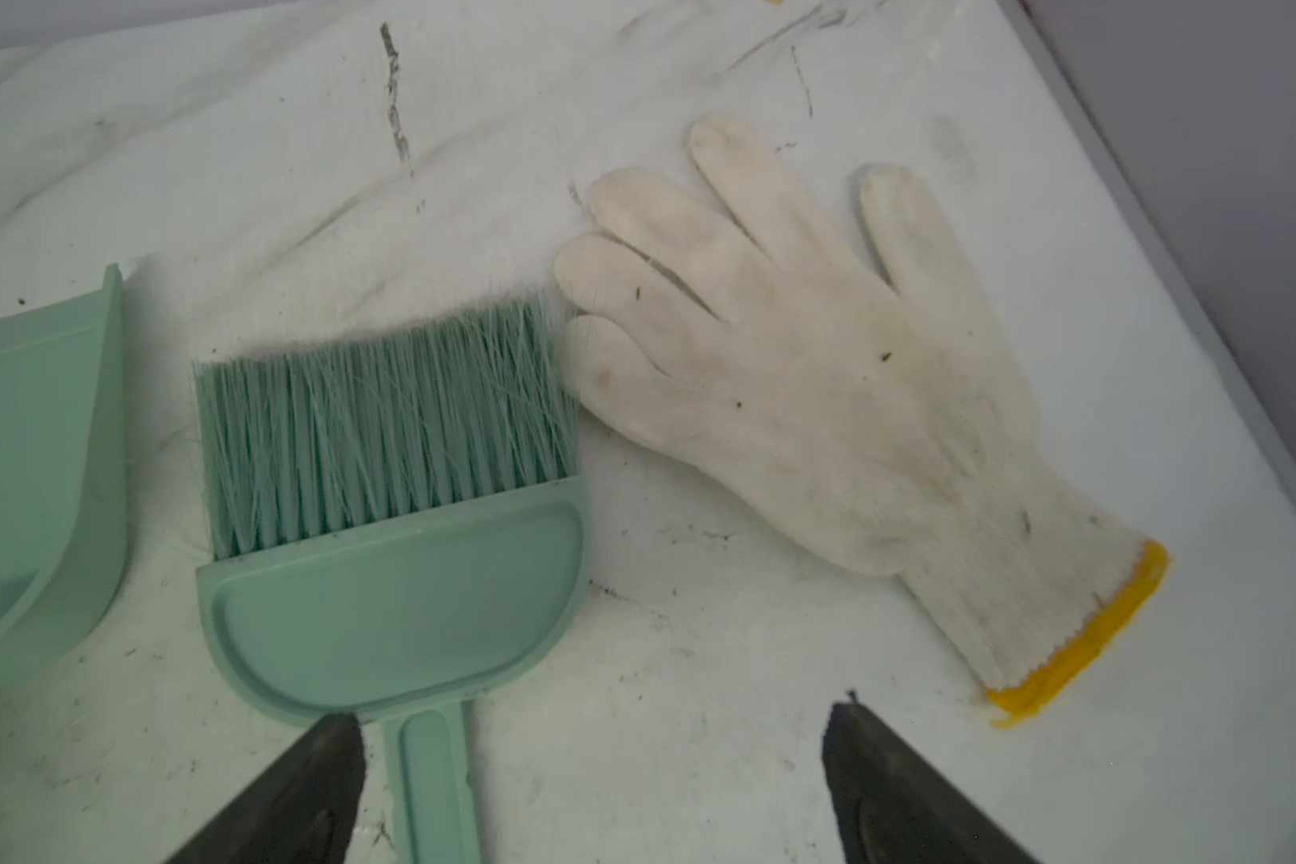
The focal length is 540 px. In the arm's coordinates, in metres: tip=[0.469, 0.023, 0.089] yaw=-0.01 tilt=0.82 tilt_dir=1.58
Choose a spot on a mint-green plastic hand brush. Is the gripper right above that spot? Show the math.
Mint-green plastic hand brush: at (397, 597)
Spot straight below the gripper: (588, 695)
Offset right in the image ~ -0.059 m
Offset up in the image ~ 0.027 m
Image right, in the arm's axes = (cos(yaw), sin(yaw)) = (cos(-0.01), sin(-0.01)) = (1.000, -0.010)
Image up, in the arm's axes = (-sin(yaw), cos(yaw)) = (0.010, 1.000)
Move = offset right * image right + offset up * image up = -0.059 * (1.000, -0.010) + 0.027 * (0.010, 1.000) = (-0.059, 0.028) m
New position = tip + move = (0.469, 0.023) + (-0.059, 0.028) = (0.410, 0.051) m
Distance to move = sqrt((-0.059)**2 + 0.028**2) = 0.065 m
Lined up (within 0.02 m)? 0.065 >= 0.02, so no
